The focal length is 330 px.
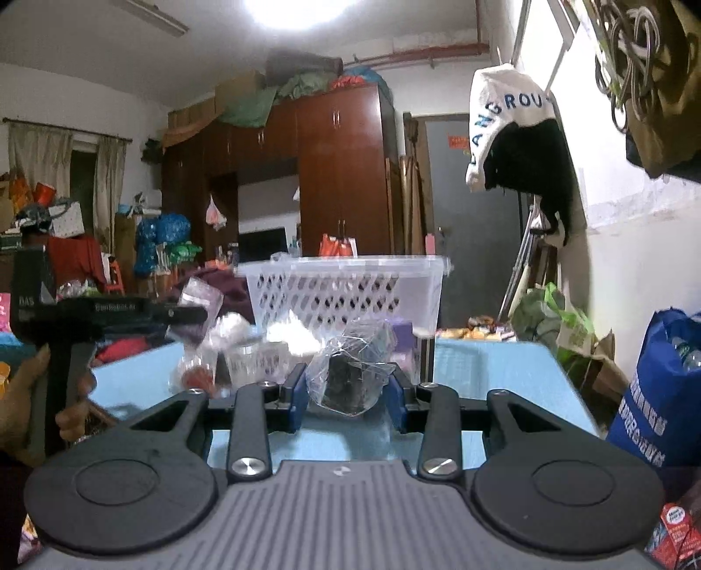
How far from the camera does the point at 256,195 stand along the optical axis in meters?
3.501

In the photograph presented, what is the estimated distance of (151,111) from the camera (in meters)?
3.322

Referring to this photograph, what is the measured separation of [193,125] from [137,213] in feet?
3.977

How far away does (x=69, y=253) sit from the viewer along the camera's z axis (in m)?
2.239

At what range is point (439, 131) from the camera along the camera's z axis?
8.642 ft

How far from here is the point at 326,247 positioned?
2.712 meters

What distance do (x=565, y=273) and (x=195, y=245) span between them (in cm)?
328.7

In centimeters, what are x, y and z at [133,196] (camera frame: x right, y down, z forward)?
(-267.3, -117.1, 330.0)

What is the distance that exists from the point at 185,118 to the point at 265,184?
1.406 m

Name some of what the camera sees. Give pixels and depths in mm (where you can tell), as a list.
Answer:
- blue bag (661,394)
- blue table (491,372): 354 mm
- basket (345,289): 387 mm

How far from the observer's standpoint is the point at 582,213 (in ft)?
3.404

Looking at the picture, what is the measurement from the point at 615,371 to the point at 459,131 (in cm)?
261.9

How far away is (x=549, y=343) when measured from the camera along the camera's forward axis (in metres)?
0.942

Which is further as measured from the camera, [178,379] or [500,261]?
[500,261]

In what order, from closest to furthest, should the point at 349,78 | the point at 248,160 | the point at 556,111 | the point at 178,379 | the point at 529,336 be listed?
the point at 178,379, the point at 529,336, the point at 556,111, the point at 349,78, the point at 248,160

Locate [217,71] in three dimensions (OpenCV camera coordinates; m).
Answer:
(-1.566, -2.614, 3.020)

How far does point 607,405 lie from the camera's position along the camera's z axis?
0.593 meters

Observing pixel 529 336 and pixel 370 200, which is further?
pixel 370 200
